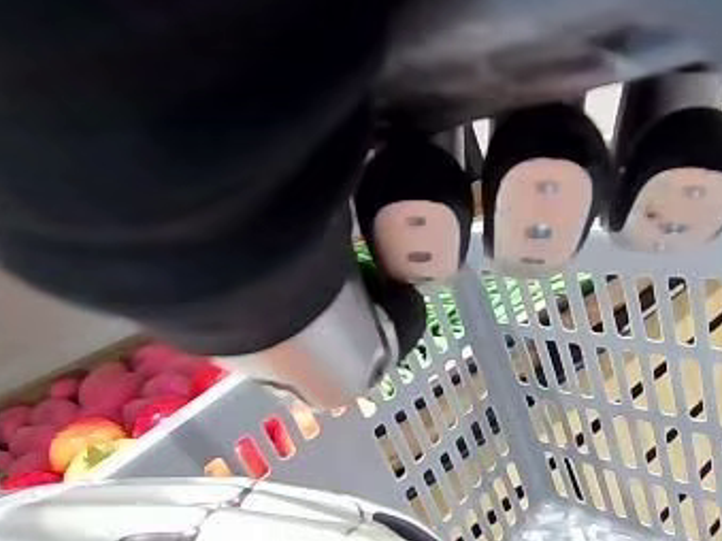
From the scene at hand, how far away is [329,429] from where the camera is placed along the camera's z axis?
0.292 m

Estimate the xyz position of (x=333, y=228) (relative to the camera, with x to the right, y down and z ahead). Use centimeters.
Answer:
(-0.3, -0.5, 7.9)

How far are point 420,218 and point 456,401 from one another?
0.878 ft

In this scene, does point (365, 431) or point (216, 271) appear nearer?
point (216, 271)

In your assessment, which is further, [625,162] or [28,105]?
[625,162]

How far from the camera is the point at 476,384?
0.358 m

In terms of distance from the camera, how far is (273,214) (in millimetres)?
71

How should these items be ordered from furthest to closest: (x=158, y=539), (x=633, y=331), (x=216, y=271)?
(x=633, y=331) → (x=158, y=539) → (x=216, y=271)

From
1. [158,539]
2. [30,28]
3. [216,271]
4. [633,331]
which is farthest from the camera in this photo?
[633,331]

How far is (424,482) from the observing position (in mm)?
332

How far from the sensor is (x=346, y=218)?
8.2 cm

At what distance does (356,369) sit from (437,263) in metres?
0.022

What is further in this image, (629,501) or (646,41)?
(629,501)

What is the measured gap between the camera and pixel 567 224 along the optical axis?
0.311ft

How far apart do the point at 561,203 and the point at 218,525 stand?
12.6cm

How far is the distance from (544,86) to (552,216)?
2.7 centimetres

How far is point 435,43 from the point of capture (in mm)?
66

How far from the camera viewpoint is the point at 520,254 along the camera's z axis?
102 mm

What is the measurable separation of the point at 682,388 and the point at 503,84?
10.52 inches

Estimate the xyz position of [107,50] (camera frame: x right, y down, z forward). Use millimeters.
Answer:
(-19, -17, 52)

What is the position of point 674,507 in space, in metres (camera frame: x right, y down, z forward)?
(0.159, 0.121, 0.312)

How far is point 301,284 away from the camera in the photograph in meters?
0.080
